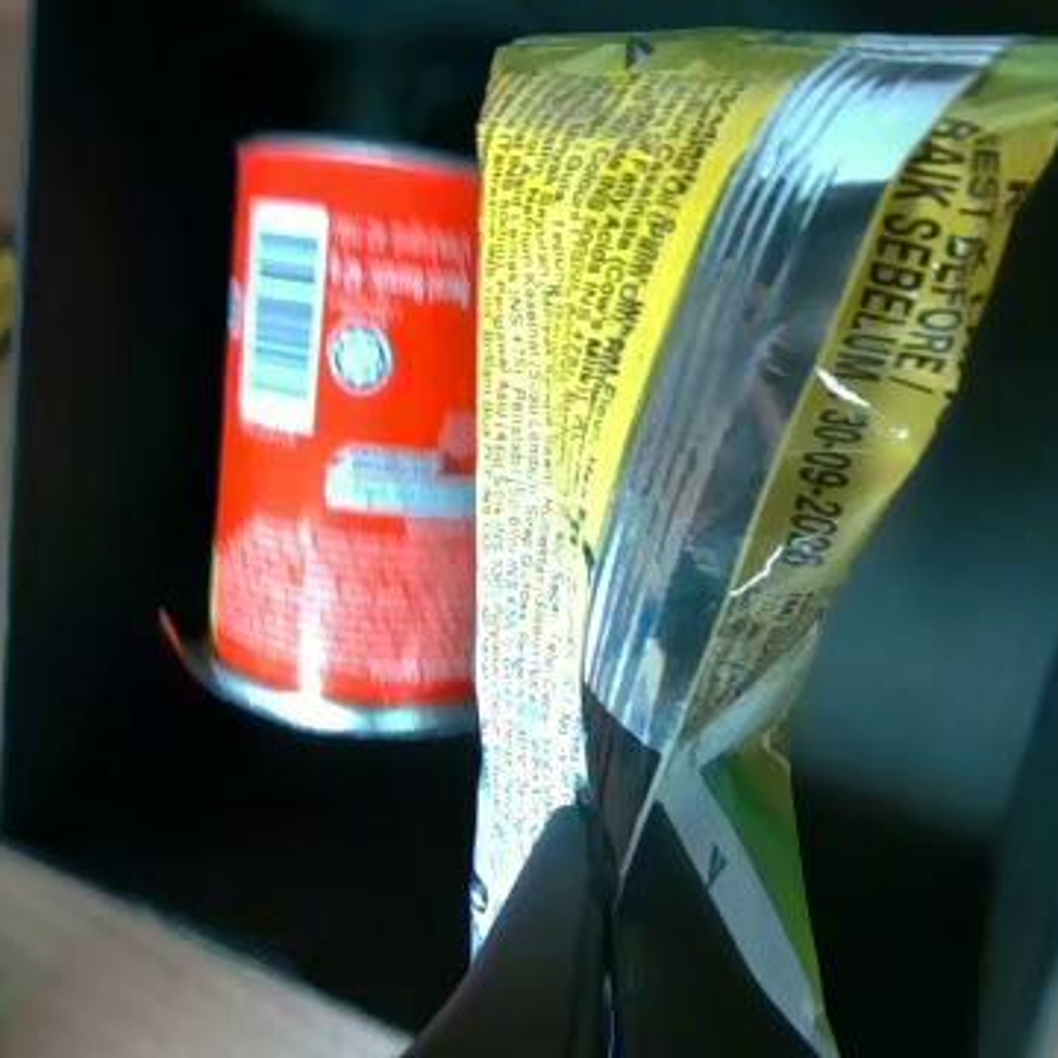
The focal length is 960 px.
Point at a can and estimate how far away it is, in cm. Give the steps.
Position in the image: (351, 351)
Opposite edges: (337, 733), (341, 142)
Size in the image = √((341 - 337)² + (733 - 142)²) = 591 px
Actual size ≈ 10.3 cm
Depth = focal length · actual size / size in the image = 960 · 10.3 / 591 = 16.7 cm
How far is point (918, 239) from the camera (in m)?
0.074
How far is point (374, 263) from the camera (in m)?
0.159
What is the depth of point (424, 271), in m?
0.161
